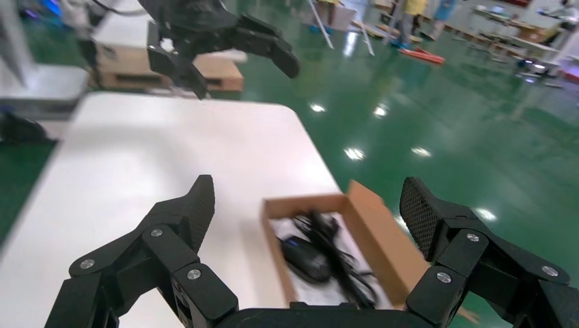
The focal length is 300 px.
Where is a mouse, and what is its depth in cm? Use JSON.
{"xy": [304, 257], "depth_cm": 48.3}
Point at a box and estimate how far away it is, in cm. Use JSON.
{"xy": [378, 225], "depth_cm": 54.0}
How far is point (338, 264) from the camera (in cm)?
49.1
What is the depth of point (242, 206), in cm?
58.7
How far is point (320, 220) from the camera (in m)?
0.54
